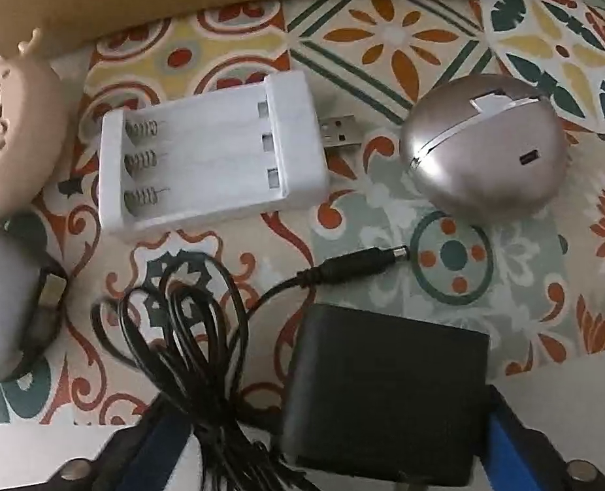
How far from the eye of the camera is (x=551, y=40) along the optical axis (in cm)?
15.7

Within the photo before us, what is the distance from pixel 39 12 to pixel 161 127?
0.293ft

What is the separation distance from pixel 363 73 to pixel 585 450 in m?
0.168

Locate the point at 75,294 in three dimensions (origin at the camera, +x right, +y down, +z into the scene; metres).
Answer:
(-0.082, 0.016, 0.127)

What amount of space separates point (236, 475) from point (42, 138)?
4.96 inches

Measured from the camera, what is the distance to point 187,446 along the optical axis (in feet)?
0.367

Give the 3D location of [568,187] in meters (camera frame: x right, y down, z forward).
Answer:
(0.105, -0.026, 0.134)

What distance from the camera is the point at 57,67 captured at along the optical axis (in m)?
0.158

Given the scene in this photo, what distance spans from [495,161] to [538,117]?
26 mm

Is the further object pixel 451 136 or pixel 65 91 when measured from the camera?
pixel 65 91

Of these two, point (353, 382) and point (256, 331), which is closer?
point (353, 382)

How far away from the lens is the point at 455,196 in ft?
0.370

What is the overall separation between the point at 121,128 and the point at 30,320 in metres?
0.069

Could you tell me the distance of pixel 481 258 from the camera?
0.414ft

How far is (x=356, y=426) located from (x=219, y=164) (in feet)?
0.298

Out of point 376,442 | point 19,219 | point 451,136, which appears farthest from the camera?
point 19,219

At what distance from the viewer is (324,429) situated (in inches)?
3.42

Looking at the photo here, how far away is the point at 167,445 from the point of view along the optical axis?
89mm

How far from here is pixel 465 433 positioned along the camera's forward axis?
0.281 ft

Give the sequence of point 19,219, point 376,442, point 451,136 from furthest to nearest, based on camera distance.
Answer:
point 19,219 → point 451,136 → point 376,442

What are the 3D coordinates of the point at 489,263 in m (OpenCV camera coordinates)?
(0.063, 0.005, 0.126)

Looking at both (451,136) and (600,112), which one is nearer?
(451,136)

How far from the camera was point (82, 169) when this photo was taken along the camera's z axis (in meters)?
0.140
